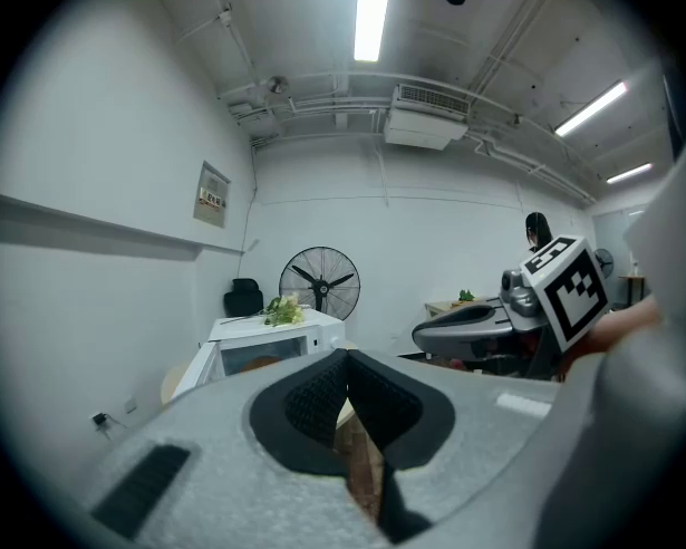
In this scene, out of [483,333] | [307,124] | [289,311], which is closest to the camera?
[483,333]

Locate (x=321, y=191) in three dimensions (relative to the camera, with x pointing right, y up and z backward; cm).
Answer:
(-28.1, 109.0, -205.7)

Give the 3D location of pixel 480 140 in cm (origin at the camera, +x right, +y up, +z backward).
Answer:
(188.5, 183.7, -151.7)

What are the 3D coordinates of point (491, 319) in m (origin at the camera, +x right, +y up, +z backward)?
(0.142, -0.045, -0.128)

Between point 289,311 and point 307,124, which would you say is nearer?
point 289,311

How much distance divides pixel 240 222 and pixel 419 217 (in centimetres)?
231.6

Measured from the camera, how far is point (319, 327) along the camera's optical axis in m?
0.584

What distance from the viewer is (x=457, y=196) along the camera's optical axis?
2.066 meters

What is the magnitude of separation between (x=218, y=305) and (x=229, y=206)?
3.553 ft

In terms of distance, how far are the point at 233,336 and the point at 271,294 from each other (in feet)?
5.517

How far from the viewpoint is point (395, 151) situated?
2046 mm

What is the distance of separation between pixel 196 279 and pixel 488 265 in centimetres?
360.2

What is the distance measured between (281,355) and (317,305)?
92.6cm

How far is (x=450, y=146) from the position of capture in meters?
2.038

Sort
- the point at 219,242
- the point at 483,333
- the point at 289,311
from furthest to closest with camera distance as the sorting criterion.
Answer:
1. the point at 219,242
2. the point at 289,311
3. the point at 483,333

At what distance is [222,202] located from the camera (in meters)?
1.487

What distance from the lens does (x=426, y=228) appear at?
81.23 inches

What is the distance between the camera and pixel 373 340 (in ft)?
6.721

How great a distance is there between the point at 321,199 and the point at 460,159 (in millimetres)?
2345

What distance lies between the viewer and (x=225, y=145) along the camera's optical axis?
1.352 metres

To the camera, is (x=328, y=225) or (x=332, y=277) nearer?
(x=332, y=277)

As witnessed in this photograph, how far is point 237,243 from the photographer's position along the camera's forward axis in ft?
5.898
